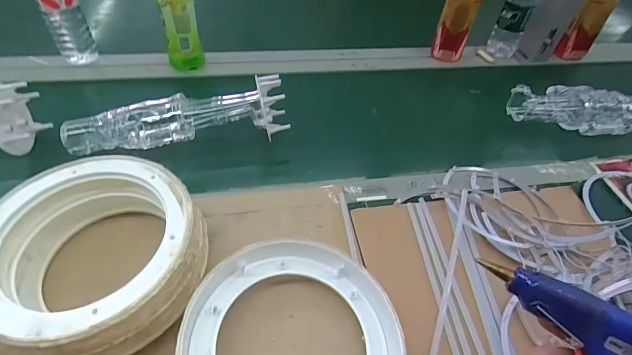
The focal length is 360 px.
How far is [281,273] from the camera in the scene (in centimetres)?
42.2

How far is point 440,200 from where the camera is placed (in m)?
0.53

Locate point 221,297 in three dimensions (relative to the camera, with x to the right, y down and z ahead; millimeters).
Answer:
(-100, 128, 387)

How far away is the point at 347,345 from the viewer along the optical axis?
0.39 meters

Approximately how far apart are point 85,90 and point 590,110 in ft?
3.07

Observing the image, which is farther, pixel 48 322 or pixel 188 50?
pixel 188 50

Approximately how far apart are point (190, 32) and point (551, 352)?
694 mm

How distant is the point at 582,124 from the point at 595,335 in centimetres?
55.9

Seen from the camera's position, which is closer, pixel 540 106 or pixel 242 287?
pixel 242 287

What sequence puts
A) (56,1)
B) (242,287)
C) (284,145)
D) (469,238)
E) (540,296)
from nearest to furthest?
(540,296), (242,287), (469,238), (56,1), (284,145)

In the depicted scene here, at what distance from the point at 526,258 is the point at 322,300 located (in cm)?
27.8

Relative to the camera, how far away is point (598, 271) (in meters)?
0.44

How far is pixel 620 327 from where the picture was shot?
230mm

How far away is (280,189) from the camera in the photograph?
54.6 centimetres

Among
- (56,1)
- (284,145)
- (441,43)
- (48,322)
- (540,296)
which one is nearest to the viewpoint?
(540,296)

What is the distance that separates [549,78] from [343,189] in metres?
0.60

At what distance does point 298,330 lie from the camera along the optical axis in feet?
1.32

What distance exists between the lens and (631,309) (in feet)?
1.41

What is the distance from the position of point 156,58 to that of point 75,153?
0.30 m

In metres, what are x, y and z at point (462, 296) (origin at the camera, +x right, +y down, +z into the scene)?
(0.177, 0.144, 0.440)

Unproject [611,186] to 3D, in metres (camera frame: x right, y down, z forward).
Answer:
(0.484, 0.014, 0.594)

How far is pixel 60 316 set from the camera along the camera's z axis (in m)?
0.30

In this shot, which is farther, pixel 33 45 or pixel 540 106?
pixel 33 45
